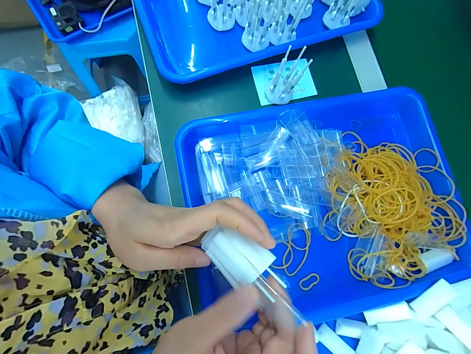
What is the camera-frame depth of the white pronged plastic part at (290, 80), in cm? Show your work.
Edge pixels: (305, 46), (273, 104)
Actual size across the view ~ 8.4 cm
Size in pixels = sqrt((305 - 273)**2 + (104 - 46)**2) = 66 px
Focal length ~ 230 px
Depth = focal length * actual size / size in pixels = 230 * 8.4 / 66 = 29.3 cm
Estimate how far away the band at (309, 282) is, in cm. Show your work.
Edge pixels: (300, 288), (318, 274)
Actual size across the view ~ 2.7 cm
Size in pixels = sqrt((318 - 300)**2 + (288 - 274)**2) = 23 px
Depth = focal length * actual size / size in pixels = 230 * 2.7 / 23 = 27.0 cm
